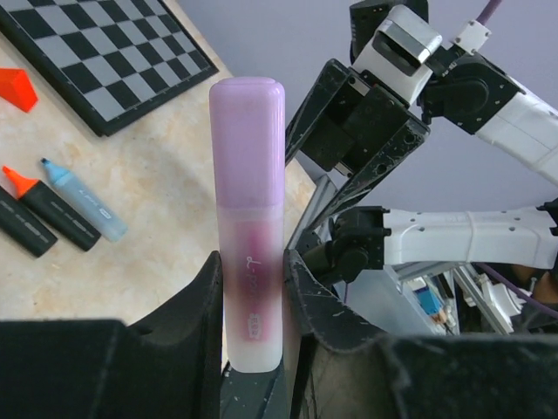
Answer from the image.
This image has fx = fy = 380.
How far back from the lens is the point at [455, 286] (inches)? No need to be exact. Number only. 50
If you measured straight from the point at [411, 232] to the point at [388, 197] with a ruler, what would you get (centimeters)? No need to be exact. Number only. 36
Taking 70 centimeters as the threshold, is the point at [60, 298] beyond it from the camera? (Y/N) N
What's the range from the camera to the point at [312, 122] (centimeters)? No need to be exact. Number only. 33
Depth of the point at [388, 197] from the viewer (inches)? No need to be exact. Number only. 33
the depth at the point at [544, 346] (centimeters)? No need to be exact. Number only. 4
